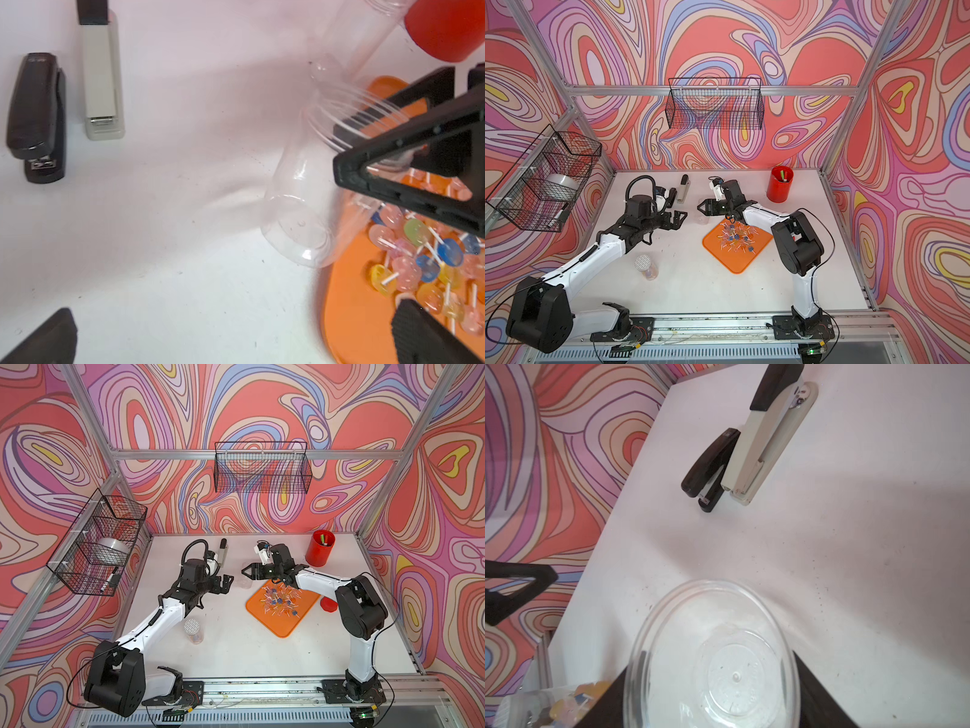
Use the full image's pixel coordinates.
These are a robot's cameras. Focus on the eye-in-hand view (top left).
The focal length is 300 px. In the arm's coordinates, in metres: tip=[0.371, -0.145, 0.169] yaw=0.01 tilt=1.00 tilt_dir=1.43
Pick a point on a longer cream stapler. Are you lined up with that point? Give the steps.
Longer cream stapler: at (101, 73)
Spot straight below the gripper: (175, 331)
Gap right in the picture: about -0.080 m
Gap up in the picture: about 0.180 m
Picture right, in the arm's axes = (cos(yaw), sin(yaw)) = (cos(0.01), sin(0.01)) = (1.000, 0.010)
Picture up, in the arm's axes = (-sin(yaw), cos(yaw)) = (-0.010, 1.000)
Move = gap right * picture right + gap up * picture up = -0.080 * (1.000, 0.010) + 0.180 * (-0.010, 1.000) = (-0.082, 0.179) m
New position = tip + move = (0.371, -0.145) + (-0.082, 0.179) = (0.289, 0.034) m
Distance to move = sqrt((-0.082)^2 + 0.179^2) = 0.197 m
Lined up (within 0.02 m)? 0.197 >= 0.02, so no
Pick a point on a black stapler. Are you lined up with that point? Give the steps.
Black stapler: at (37, 118)
Spot straight below the gripper: (175, 331)
Gap right in the picture: about -0.116 m
Gap up in the picture: about 0.129 m
Picture right, in the arm's axes = (cos(yaw), sin(yaw)) = (cos(0.01), sin(0.01)) = (1.000, 0.010)
Picture up, in the arm's axes = (-sin(yaw), cos(yaw)) = (-0.010, 1.000)
Move = gap right * picture right + gap up * picture up = -0.116 * (1.000, 0.010) + 0.129 * (-0.010, 1.000) = (-0.117, 0.128) m
New position = tip + move = (0.371, -0.145) + (-0.117, 0.128) = (0.254, -0.017) m
Distance to move = sqrt((-0.117)^2 + 0.128^2) = 0.173 m
Lined up (within 0.02 m)? 0.173 >= 0.02, so no
